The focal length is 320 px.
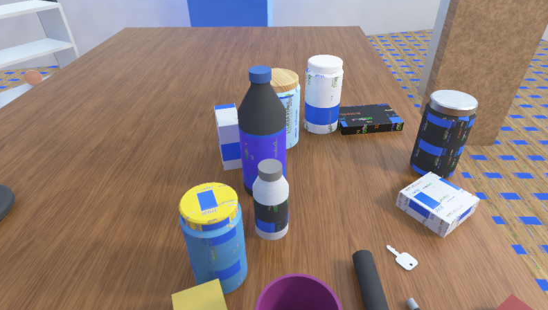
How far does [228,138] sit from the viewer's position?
1.747ft

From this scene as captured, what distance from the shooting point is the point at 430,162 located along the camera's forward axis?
520 mm

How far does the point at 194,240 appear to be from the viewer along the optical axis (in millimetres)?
321

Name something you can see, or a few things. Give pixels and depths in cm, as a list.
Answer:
- bottle (271, 201): 40.0 cm
- jar (443, 132): 48.4 cm
- box (228, 135): 53.0 cm

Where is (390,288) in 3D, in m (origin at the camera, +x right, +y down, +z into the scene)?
(0.138, 0.157, 0.383)

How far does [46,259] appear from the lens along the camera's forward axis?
0.425m

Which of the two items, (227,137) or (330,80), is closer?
(227,137)

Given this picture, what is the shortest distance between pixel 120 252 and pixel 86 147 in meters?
0.297

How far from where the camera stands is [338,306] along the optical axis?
27.5 centimetres

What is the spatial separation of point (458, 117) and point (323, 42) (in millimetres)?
782

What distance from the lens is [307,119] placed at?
648 millimetres

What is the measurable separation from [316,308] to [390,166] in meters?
0.334

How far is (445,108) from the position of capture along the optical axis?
0.468m

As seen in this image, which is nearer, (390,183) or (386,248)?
(386,248)

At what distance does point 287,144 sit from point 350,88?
33.2cm

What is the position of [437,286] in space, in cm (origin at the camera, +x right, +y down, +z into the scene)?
(19.4, 15.6, 38.4)

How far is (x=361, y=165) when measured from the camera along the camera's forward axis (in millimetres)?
576

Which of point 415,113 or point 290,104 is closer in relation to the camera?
point 290,104
